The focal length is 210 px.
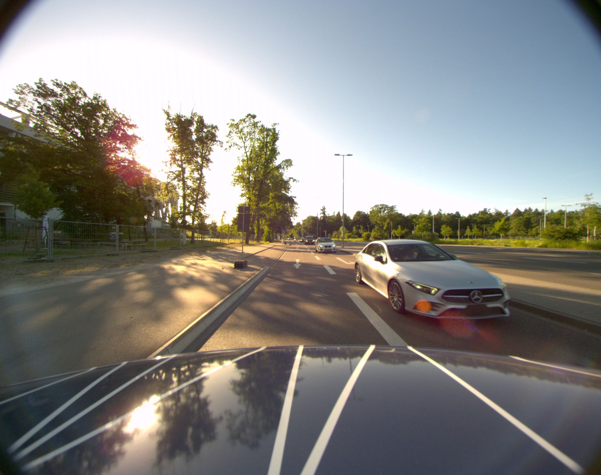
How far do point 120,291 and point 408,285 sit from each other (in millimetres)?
7470

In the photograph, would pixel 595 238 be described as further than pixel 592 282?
Yes

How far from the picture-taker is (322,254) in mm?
19503

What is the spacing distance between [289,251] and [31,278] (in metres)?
19.7

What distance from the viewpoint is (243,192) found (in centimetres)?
3855

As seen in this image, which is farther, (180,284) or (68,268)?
(68,268)

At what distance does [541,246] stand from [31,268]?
38717mm

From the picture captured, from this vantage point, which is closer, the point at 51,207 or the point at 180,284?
the point at 180,284

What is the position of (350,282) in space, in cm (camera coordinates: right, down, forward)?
(181, 156, 777)

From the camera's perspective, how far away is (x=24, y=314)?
4106 mm

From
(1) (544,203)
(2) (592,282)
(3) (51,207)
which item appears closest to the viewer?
(2) (592,282)

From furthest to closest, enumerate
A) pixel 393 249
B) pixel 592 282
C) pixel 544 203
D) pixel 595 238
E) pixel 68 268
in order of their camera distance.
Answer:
pixel 544 203, pixel 595 238, pixel 68 268, pixel 592 282, pixel 393 249

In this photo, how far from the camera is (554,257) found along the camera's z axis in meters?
14.4

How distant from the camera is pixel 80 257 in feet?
43.0

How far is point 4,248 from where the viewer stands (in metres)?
17.2

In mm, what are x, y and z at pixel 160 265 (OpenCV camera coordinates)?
(-7410, 1340, 11103)

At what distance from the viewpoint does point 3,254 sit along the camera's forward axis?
13777mm

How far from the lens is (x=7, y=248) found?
17.3 meters

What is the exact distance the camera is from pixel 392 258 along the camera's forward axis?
659 cm

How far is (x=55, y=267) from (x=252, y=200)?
25324 millimetres

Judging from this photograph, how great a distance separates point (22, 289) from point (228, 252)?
556 inches

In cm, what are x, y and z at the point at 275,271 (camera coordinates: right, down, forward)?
(-135, 165, 1094)

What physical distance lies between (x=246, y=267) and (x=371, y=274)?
6590mm
